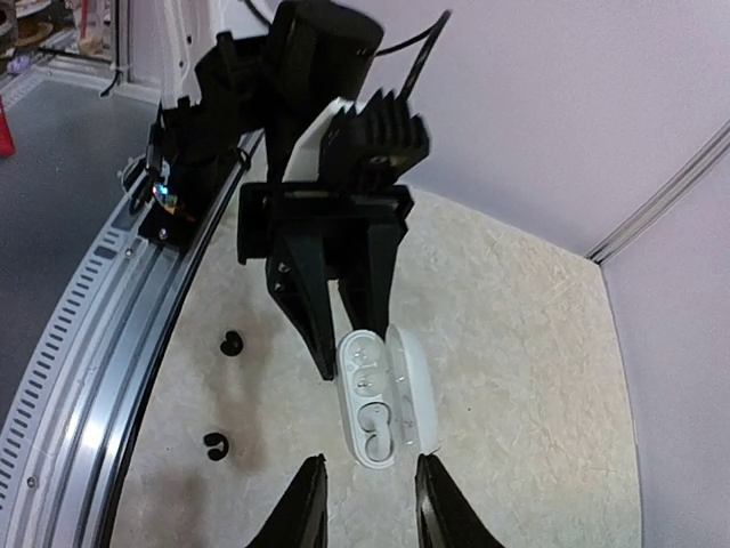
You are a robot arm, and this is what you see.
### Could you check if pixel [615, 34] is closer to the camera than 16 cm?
no

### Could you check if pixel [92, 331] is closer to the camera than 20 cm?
no

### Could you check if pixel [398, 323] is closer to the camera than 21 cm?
no

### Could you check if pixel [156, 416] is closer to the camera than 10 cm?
no

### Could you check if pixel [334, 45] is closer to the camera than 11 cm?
no

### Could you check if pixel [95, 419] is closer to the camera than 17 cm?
no

